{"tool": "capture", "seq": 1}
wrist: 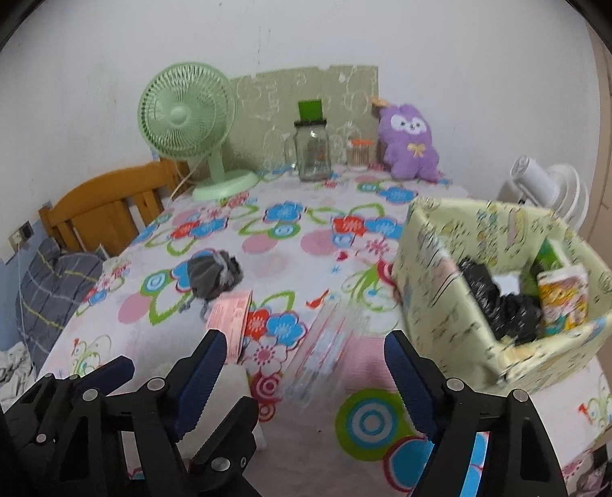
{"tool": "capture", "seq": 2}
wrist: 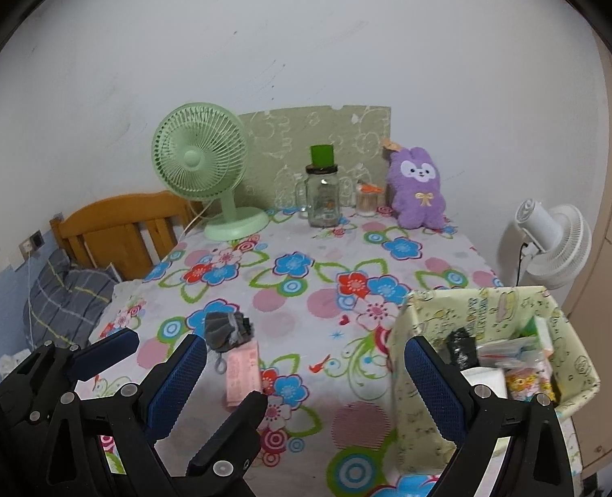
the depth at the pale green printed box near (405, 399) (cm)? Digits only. 16.8
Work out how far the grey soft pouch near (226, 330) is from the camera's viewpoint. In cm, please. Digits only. 27.8
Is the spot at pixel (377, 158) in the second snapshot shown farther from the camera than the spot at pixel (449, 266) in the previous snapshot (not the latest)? Yes.
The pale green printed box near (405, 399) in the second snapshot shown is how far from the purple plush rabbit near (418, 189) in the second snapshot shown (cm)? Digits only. 47.2
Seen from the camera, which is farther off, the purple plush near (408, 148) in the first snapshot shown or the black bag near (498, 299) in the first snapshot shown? purple plush
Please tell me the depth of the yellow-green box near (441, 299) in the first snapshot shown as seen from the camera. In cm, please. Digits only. 12.4
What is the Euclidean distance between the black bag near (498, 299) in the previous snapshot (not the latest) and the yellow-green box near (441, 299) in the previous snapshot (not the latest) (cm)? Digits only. 10.7
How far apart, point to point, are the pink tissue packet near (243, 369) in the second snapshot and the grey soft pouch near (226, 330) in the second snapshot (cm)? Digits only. 5.1
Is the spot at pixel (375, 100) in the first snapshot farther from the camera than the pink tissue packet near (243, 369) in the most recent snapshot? Yes.
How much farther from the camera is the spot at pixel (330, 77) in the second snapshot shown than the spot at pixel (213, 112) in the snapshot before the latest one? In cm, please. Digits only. 11.9
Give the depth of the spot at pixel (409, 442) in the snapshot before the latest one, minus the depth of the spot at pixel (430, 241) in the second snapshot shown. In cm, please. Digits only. -36.6
